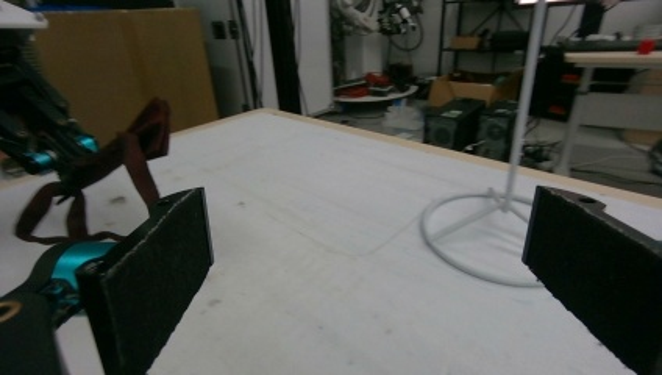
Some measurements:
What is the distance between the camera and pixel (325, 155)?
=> 19.4 inches
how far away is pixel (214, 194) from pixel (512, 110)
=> 65.0 inches
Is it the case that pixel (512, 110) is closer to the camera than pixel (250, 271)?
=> No
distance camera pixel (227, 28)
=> 84.5 inches
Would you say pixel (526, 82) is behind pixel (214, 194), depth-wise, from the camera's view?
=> No
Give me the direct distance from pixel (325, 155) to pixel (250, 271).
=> 9.8 inches
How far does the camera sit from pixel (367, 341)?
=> 8.5 inches
